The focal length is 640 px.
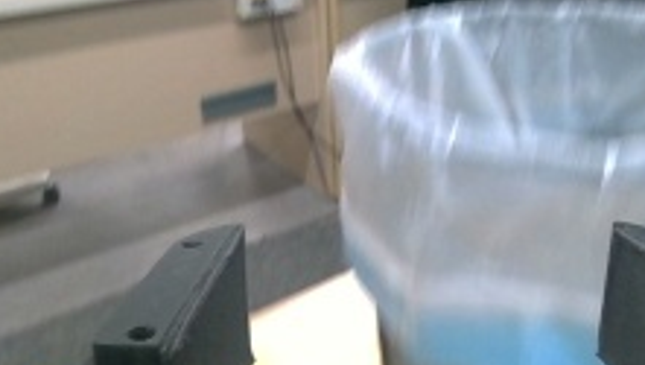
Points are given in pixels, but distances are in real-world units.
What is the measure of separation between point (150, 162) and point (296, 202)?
0.61m

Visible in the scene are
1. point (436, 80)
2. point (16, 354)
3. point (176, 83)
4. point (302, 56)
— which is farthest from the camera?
point (302, 56)

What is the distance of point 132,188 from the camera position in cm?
208.6

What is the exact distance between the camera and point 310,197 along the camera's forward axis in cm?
198.4

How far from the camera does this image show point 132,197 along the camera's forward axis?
2034 millimetres

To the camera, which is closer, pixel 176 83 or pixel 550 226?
pixel 550 226

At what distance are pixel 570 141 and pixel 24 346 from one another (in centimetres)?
137.1

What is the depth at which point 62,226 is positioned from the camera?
1.89m

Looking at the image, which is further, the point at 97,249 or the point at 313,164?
the point at 313,164

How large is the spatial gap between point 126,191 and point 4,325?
0.66m

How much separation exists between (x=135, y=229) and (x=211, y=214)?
220mm

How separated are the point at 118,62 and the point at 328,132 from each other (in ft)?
2.03

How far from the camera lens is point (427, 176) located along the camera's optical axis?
0.24m

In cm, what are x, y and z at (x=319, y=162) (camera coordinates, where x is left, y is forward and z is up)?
(0.6, 189.0, 5.8)

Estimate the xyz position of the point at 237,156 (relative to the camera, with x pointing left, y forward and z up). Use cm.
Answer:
(29.6, 228.5, 8.9)

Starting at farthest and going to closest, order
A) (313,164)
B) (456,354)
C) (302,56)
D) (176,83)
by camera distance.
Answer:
(313,164), (302,56), (176,83), (456,354)

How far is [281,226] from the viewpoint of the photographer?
72.54 inches

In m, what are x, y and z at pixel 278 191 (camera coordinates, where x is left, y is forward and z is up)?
(0.137, 2.035, -0.031)

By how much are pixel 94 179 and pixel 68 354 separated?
86.0 centimetres

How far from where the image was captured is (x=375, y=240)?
0.28 metres

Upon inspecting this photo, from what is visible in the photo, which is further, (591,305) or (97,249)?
(97,249)

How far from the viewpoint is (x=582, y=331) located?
23.5cm

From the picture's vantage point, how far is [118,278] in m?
1.65
